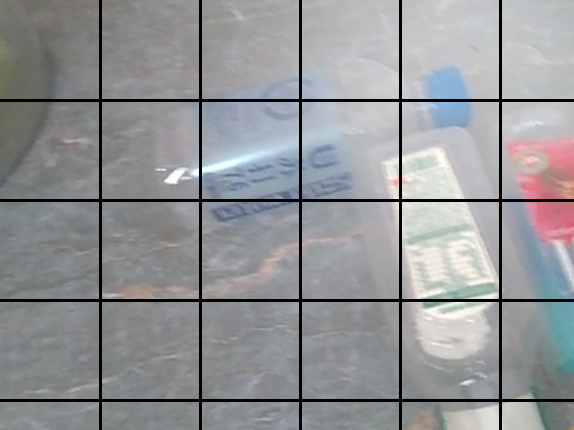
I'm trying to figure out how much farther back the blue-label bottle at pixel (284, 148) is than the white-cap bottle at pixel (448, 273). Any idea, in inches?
2.1 inches
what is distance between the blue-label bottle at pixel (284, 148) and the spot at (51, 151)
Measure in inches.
7.6 inches
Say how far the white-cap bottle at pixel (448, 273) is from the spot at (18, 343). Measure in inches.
9.6 inches
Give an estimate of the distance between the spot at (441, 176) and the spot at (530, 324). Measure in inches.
2.7 inches
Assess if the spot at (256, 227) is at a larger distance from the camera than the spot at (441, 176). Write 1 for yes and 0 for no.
1
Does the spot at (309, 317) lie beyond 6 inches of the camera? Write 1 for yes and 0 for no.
1
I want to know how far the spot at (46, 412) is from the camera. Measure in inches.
13.0 inches
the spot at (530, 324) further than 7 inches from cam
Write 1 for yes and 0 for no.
1
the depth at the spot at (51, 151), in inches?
16.6 inches
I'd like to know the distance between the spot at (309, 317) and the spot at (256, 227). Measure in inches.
2.4 inches
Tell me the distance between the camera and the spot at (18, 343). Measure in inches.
14.0 inches
